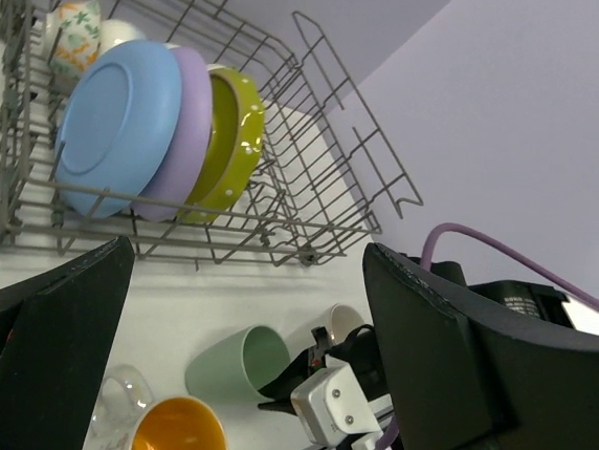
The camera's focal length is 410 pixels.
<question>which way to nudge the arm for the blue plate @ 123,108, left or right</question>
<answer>left</answer>
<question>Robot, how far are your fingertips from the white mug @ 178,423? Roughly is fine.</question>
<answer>roughly 28 centimeters</answer>
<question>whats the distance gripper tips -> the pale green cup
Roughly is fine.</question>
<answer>roughly 30 centimeters</answer>
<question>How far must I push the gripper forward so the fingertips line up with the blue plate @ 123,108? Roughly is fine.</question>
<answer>roughly 23 centimeters</answer>
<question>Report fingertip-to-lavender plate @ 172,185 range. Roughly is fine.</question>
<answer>roughly 26 centimeters</answer>
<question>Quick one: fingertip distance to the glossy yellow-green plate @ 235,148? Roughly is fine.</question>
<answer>roughly 29 centimeters</answer>
